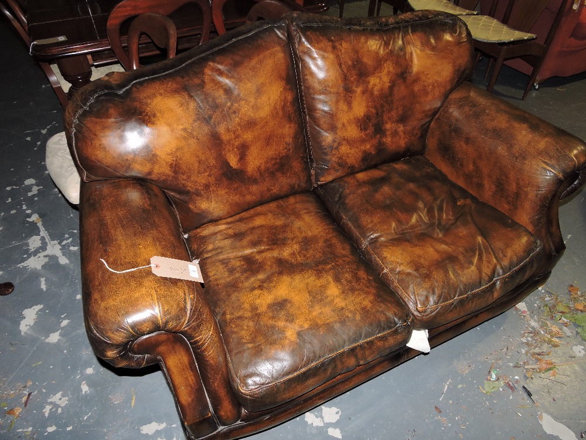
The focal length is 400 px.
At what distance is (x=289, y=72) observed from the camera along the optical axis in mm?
1370

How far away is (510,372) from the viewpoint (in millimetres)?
1507

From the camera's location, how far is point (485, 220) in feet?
4.75

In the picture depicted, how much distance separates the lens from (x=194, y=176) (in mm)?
1309

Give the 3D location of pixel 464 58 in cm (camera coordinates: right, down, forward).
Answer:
(68, -64, 158)

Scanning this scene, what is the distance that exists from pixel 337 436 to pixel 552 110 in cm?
266

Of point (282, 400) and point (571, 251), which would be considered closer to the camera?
point (282, 400)

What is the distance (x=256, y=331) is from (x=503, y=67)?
3.28m

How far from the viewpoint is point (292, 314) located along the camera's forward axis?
1.15 metres

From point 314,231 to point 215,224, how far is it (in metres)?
0.35

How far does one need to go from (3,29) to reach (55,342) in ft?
12.1

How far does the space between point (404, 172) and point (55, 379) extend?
5.12ft

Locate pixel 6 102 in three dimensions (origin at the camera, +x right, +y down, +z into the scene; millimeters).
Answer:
(-2062, -846, 2879)

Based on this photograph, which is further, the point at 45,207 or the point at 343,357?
the point at 45,207

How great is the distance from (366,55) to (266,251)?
2.59 ft

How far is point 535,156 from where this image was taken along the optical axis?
4.58 feet

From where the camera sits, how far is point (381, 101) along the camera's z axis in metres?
1.51

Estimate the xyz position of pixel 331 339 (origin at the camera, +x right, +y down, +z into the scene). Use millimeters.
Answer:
(109, 334, 1119)

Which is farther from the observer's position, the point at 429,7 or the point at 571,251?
the point at 429,7

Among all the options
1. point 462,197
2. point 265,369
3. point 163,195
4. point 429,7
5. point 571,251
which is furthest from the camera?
point 429,7

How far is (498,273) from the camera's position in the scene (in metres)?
1.32

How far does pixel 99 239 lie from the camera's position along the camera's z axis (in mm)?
1054

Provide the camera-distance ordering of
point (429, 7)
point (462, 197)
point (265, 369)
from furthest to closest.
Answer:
point (429, 7) > point (462, 197) > point (265, 369)
